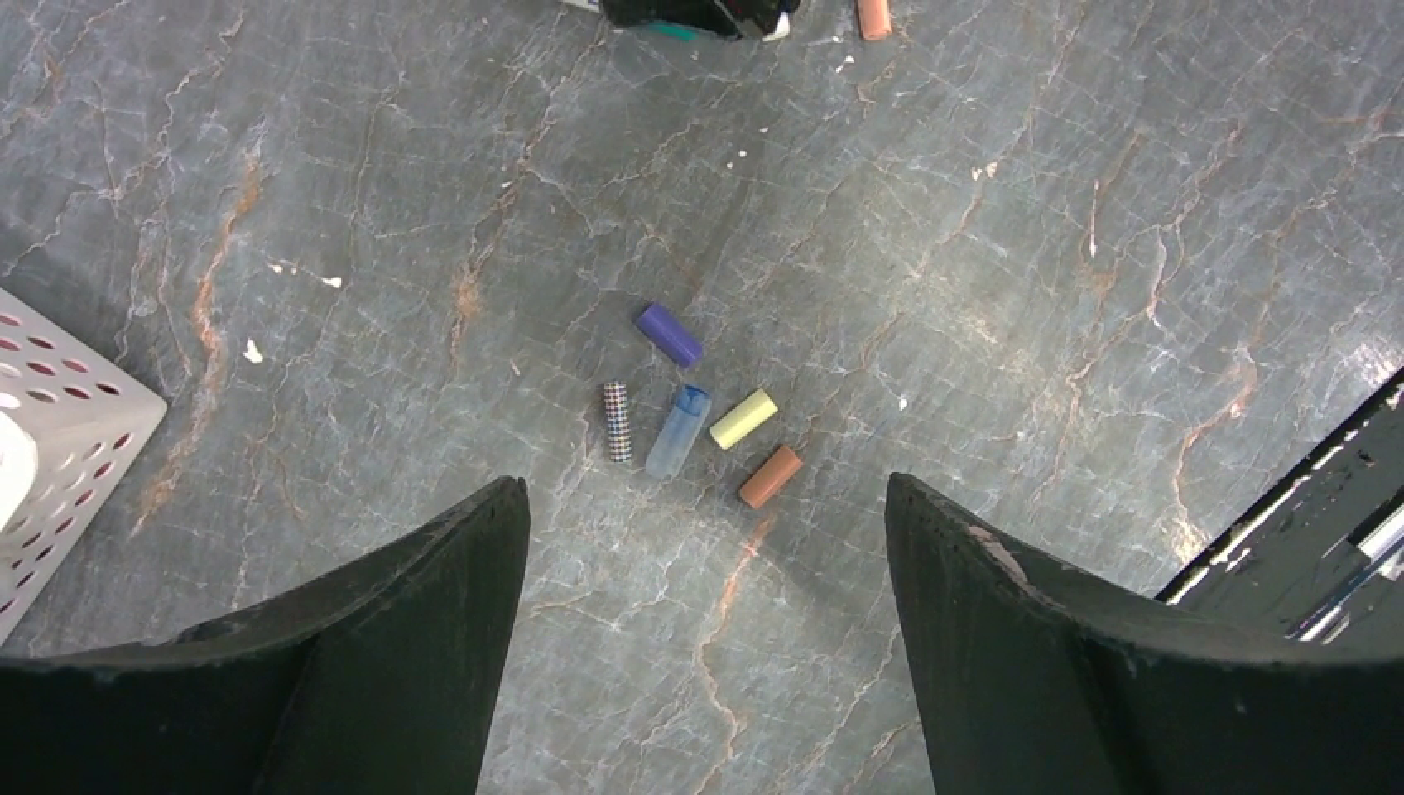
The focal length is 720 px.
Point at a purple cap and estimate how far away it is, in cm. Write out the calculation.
Location: (656, 322)
Edges: (645, 311), (695, 362)
Size in the image = √((695 − 645)² + (362 − 311)²) = 71 px
True size ≈ 3.1 cm
Depth = focal length × true size ÷ size in the image = 720 × 3.1 ÷ 71 = 31.4 cm
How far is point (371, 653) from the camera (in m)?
0.080
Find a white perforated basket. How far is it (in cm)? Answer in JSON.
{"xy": [80, 414], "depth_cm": 26.1}
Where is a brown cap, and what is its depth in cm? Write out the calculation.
Location: (772, 476)
Edges: (747, 501), (793, 454)
Size in the image = √((793 − 747)² + (501 − 454)²) = 66 px
True size ≈ 3.0 cm
Depth = focal length × true size ÷ size in the image = 720 × 3.0 ÷ 66 = 32.7 cm
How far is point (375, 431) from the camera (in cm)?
31.7
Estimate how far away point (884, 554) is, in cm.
33.8
